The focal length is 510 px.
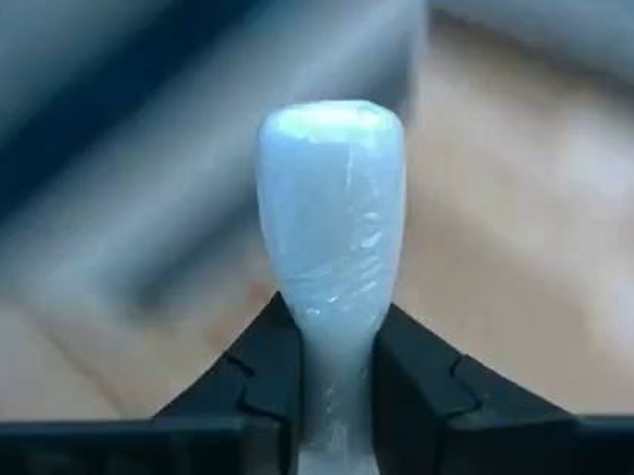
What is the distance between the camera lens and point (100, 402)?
12.11 inches

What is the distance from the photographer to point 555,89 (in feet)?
1.059

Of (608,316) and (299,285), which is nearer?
(299,285)

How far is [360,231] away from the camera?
0.279 ft

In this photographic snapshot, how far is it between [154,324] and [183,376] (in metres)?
0.039

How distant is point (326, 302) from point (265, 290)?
23.2 cm

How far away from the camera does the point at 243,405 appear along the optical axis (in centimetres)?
6.1

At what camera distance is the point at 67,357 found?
0.322 metres

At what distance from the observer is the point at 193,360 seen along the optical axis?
1.003 ft

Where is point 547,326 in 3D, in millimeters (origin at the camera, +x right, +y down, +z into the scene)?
(123, 48, 277)

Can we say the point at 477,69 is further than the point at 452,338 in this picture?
Yes

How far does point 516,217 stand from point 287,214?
24.7cm

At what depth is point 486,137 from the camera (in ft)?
1.053

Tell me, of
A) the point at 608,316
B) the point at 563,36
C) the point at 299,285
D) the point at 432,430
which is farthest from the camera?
the point at 563,36

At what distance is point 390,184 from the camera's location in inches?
3.40

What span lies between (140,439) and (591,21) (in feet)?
1.247

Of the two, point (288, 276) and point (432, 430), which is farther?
point (288, 276)

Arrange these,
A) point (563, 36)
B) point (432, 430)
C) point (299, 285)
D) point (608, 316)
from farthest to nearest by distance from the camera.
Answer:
point (563, 36)
point (608, 316)
point (299, 285)
point (432, 430)

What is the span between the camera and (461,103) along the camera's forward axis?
33.2 centimetres

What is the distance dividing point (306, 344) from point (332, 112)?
3.9 cm

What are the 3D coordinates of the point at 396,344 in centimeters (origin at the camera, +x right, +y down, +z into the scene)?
(1.2, 1.7, 8.0)

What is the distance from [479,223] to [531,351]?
3.03 inches

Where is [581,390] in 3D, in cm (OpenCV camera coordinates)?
(13.5, 7.8, 26.4)
